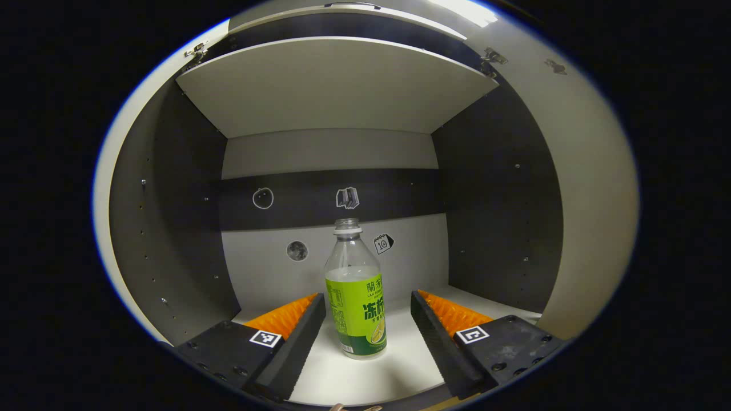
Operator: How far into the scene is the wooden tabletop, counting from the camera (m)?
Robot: Wooden tabletop not visible
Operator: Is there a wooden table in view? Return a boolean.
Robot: False
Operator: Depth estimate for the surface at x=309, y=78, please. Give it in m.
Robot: 0.196
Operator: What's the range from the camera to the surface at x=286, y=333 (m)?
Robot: 0.082
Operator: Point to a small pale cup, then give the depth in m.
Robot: Small pale cup not visible
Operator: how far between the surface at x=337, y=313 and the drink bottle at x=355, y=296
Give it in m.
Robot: 0.039
